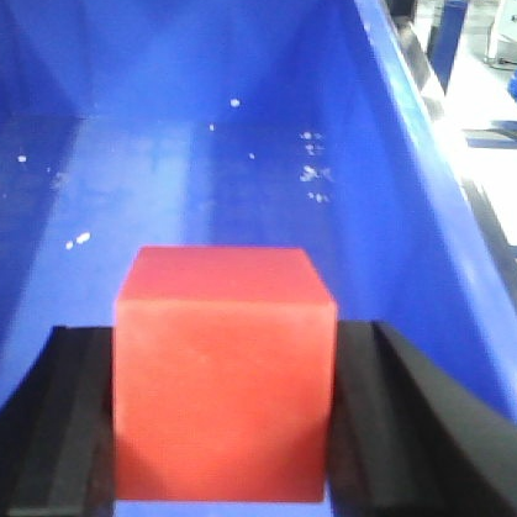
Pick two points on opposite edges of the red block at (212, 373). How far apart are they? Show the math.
Physical size ≈ 3.4 cm
Opposite edges: (113, 372), (332, 375)
Apparent size = √((332 − 113)² + (375 − 372)²) = 219 px
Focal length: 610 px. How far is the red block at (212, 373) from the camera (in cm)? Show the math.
Distance = focal length × physical size ÷ apparent size = 610 × 3.4 ÷ 219 = 9.5 cm
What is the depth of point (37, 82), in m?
0.61
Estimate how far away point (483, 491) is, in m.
0.06
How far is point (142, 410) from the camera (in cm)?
9.6
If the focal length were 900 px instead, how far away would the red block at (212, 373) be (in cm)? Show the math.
Distance = focal length × physical size ÷ apparent size = 900 × 3.4 ÷ 219 = 14.0 cm
